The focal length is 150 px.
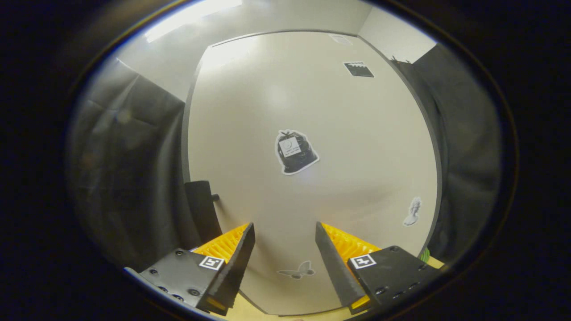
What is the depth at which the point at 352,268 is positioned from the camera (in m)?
0.06

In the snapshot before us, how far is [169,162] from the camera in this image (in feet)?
1.67
